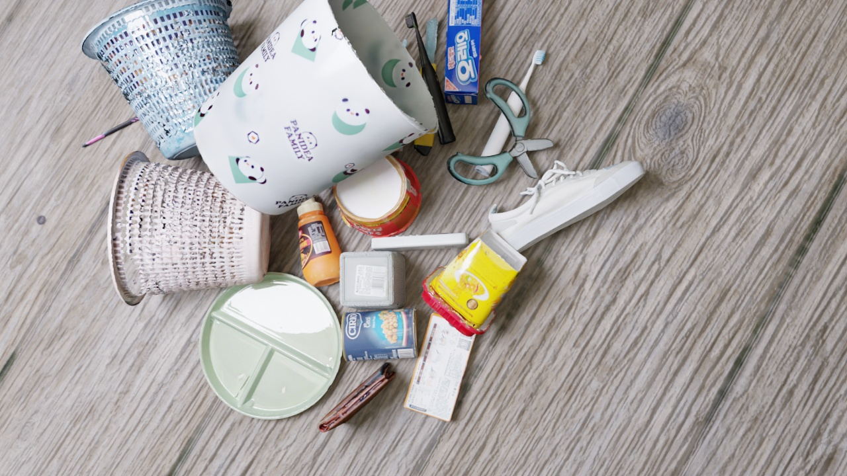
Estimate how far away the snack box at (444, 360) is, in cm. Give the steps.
Edge pixels: (446, 320), (418, 412)
Real size across the view ≈ 14.9 cm
Apparent size = sqrt((446 - 418)^2 + (412 - 320)^2) = 96 px
Focal length ≈ 610 px
Depth = focal length * real size / apparent size = 610 * 14.9 / 96 = 94.7 cm
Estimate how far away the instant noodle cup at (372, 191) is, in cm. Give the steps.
Edge pixels: (343, 221), (418, 180)
Real size across the view ≈ 13.0 cm
Apparent size = sqrt((418 - 343)^2 + (221 - 180)^2) = 85 px
Depth = focal length * real size / apparent size = 610 * 13.0 / 85 = 93.3 cm
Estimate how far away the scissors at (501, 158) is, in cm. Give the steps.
Edge pixels: (515, 84), (466, 184)
Real size across the view ≈ 17.2 cm
Apparent size = sqrt((515 - 466)^2 + (184 - 84)^2) = 111 px
Depth = focal length * real size / apparent size = 610 * 17.2 / 111 = 94.5 cm
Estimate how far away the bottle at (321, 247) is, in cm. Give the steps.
Edge pixels: (313, 197), (322, 286)
Real size across the view ≈ 14.1 cm
Apparent size = sqrt((322 - 313)^2 + (286 - 197)^2) = 89 px
Depth = focal length * real size / apparent size = 610 * 14.1 / 89 = 96.6 cm
